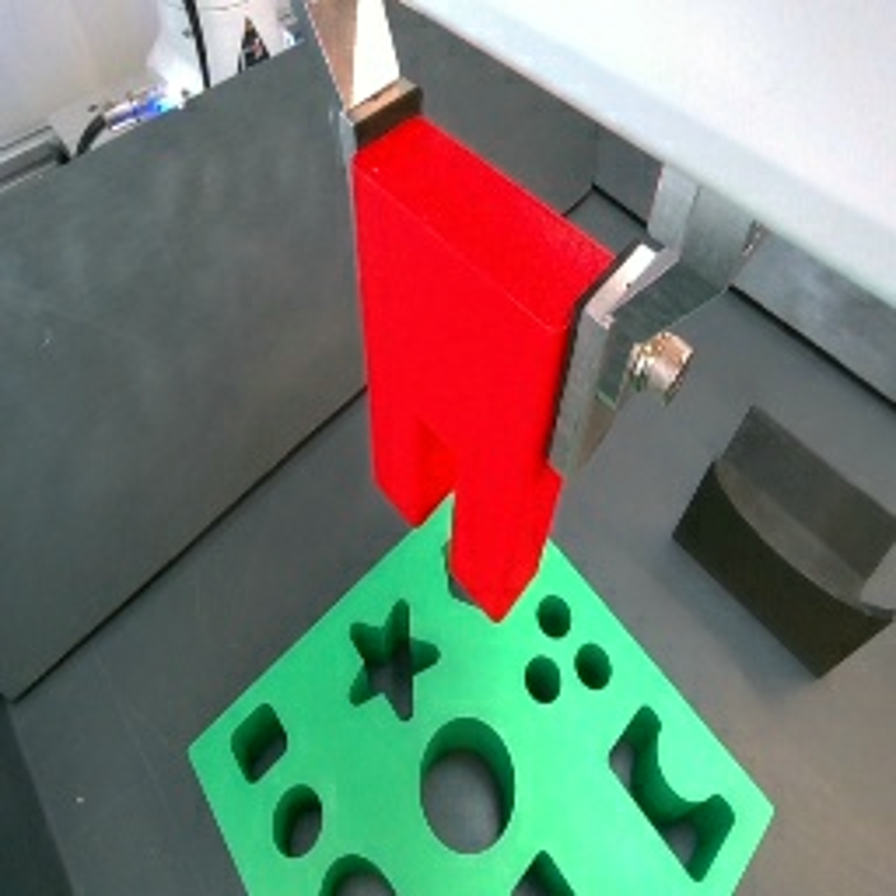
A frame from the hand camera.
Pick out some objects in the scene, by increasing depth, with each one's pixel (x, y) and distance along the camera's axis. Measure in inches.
1. green shape sorting board: [610, 782], 11.7 in
2. black curved block: [792, 540], 14.0 in

